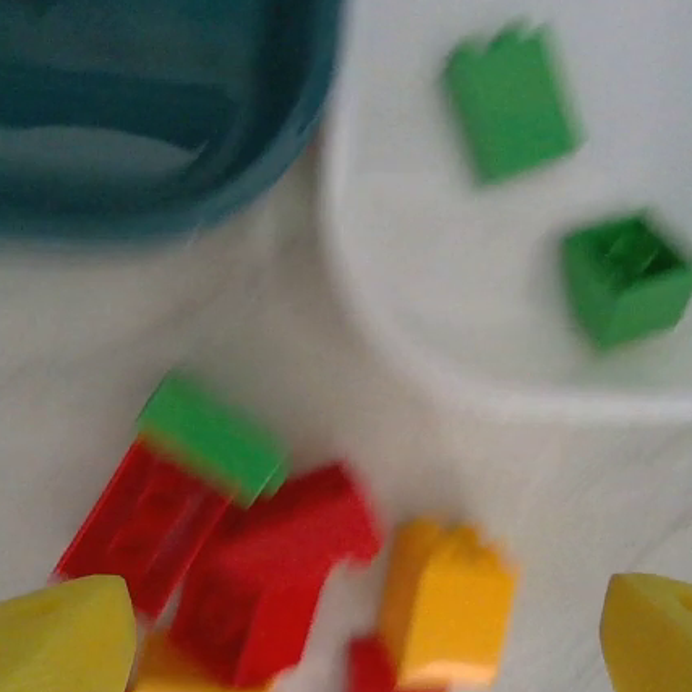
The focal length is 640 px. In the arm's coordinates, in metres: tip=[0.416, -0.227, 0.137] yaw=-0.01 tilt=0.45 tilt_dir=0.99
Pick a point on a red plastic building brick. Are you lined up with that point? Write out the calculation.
Red plastic building brick: pixel (149, 524)
Going straight down, the gripper lands at: (285, 472)
Gap right in the image: about -0.037 m
Gap up in the image: about -0.015 m
Image right, in the arm's axes = (cos(yaw), sin(yaw)) = (cos(-0.01), sin(-0.01)) = (1.000, -0.010)
Image up, in the arm's axes = (-sin(yaw), cos(yaw)) = (0.010, 1.000)
Move = gap right * image right + gap up * image up = -0.037 * (1.000, -0.010) + (-0.015) * (0.010, 1.000) = (-0.037, -0.015) m
Target = tip + move = (0.416, -0.227) + (-0.037, -0.015) = (0.379, -0.242) m
Distance to move = sqrt((-0.037)^2 + (-0.015)^2) = 0.040 m
Lined up (within 0.02 m)? 0.040 >= 0.02, so no
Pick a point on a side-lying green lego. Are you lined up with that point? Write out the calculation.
Side-lying green lego: pixel (196, 430)
Going straight down, the gripper lands at: (285, 472)
Gap right in the image: about -0.023 m
Gap up in the image: about 0.013 m
Image right, in the arm's axes = (cos(yaw), sin(yaw)) = (cos(-0.01), sin(-0.01)) = (1.000, -0.010)
Image up, in the arm's axes = (-sin(yaw), cos(yaw)) = (0.010, 1.000)
Move = gap right * image right + gap up * image up = -0.023 * (1.000, -0.010) + 0.013 * (0.010, 1.000) = (-0.023, 0.013) m
Target = tip + move = (0.416, -0.227) + (-0.023, 0.013) = (0.393, -0.214) m
Distance to move = sqrt((-0.023)^2 + 0.013^2) = 0.026 m
Lined up (within 0.02 m)? 0.026 >= 0.02, so no
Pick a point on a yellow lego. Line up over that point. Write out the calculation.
Yellow lego: pixel (448, 597)
Going straight down, the gripper lands at: (285, 472)
Gap right in the image: about 0.048 m
Gap up in the image: about -0.042 m
Image right, in the arm's axes = (cos(yaw), sin(yaw)) = (cos(-0.01), sin(-0.01)) = (1.000, -0.010)
Image up, in the arm's axes = (-sin(yaw), cos(yaw)) = (0.010, 1.000)
Move = gap right * image right + gap up * image up = 0.048 * (1.000, -0.010) + (-0.042) * (0.010, 1.000) = (0.048, -0.042) m
Target = tip + move = (0.416, -0.227) + (0.048, -0.042) = (0.464, -0.269) m
Distance to move = sqrt(0.048^2 + (-0.042)^2) = 0.064 m
Lined up before moving (within 0.02 m)? 0.064 >= 0.02, so no
